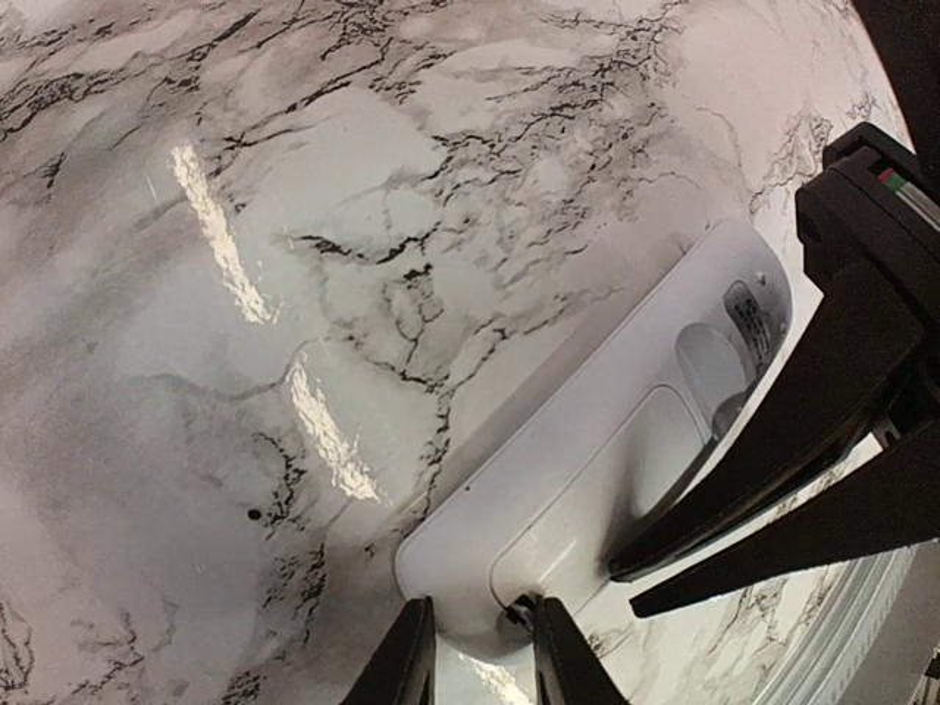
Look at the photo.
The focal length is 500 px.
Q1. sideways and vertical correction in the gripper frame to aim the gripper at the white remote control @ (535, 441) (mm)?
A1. 11 millimetres right / 29 millimetres up

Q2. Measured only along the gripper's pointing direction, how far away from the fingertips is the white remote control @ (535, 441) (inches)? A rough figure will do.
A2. Roughly 1 inch

